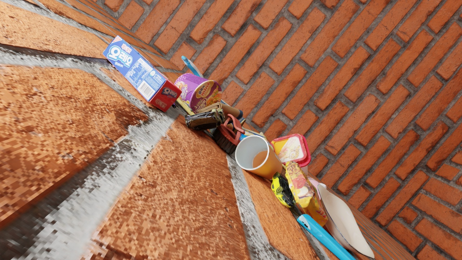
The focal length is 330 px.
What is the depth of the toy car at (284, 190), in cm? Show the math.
Opposite edges: (276, 172), (290, 208)
Physical span ≈ 8.0 cm
Span in the image = √((290 − 276)² + (208 − 172)²) = 39 px
Depth = focal length × physical span / span in the image = 330 × 8.0 / 39 = 67.7 cm
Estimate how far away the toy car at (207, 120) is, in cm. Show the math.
Opposite edges: (185, 124), (224, 115)
Physical span ≈ 8.5 cm
Span in the image = √((224 − 185)² + (124 − 115)²) = 40 px
Depth = focal length × physical span / span in the image = 330 × 8.5 / 40 = 70.1 cm
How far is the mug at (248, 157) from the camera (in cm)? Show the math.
Opposite edges: (243, 138), (270, 179)
Physical span ≈ 11.2 cm
Span in the image = √((270 − 243)² + (179 − 138)²) = 49 px
Depth = focal length × physical span / span in the image = 330 × 11.2 / 49 = 75.4 cm
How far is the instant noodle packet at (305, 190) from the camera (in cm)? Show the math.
Opposite edges: (293, 161), (322, 227)
Physical span ≈ 15.0 cm
Span in the image = √((322 − 293)² + (227 − 161)²) = 72 px
Depth = focal length × physical span / span in the image = 330 × 15.0 / 72 = 68.8 cm
